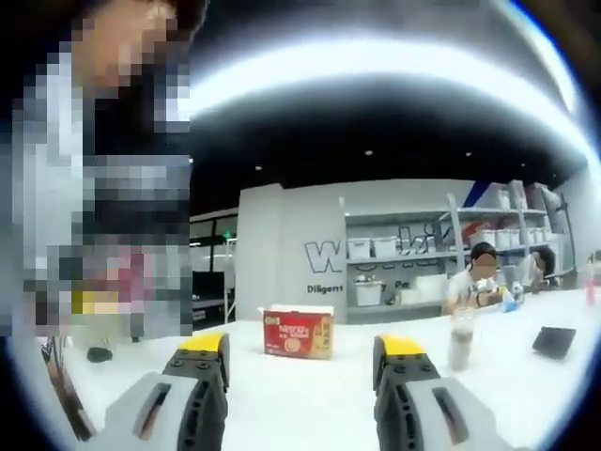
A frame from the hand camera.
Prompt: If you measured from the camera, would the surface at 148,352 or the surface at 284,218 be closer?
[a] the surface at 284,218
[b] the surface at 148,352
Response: [b] the surface at 148,352

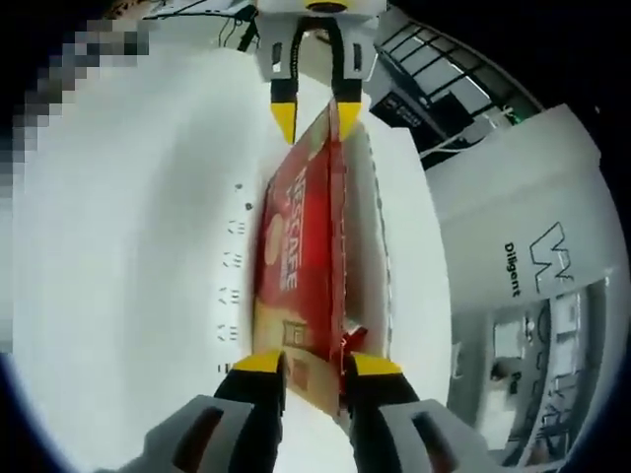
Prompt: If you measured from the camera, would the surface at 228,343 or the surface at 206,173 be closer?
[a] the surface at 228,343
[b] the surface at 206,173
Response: [a] the surface at 228,343

